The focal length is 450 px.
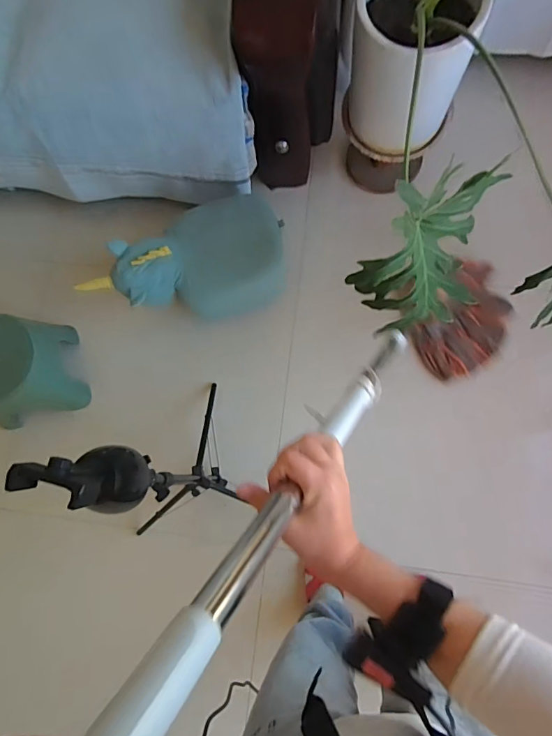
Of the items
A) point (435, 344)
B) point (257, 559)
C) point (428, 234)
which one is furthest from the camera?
point (435, 344)

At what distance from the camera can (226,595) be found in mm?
258

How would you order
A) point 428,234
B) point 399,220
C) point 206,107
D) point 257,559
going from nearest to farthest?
point 257,559 → point 399,220 → point 428,234 → point 206,107

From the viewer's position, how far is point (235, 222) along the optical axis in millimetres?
1171

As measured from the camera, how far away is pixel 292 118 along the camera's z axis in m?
1.186

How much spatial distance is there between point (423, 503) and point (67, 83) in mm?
1363

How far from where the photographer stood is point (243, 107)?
106.8 centimetres

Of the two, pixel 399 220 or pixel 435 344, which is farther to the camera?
pixel 435 344

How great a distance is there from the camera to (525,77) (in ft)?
4.624

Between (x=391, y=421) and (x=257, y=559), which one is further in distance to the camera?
(x=391, y=421)

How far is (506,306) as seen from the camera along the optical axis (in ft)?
4.068

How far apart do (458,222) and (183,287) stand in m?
0.642

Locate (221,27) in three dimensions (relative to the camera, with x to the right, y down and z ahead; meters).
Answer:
(-0.119, -0.728, 1.046)

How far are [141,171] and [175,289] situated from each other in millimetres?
346

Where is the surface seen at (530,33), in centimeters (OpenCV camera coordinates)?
(68.3, -88.7, 131.2)

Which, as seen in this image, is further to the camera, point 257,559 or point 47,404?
point 47,404

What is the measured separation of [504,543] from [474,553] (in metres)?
0.082

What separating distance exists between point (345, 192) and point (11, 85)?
2.900 ft

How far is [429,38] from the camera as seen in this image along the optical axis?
0.980m

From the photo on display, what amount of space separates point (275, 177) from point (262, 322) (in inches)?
16.39

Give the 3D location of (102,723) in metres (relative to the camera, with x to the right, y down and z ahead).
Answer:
(-0.076, 0.156, 0.181)

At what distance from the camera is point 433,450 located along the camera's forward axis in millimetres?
1233

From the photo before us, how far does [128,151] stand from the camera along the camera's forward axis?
1186 millimetres
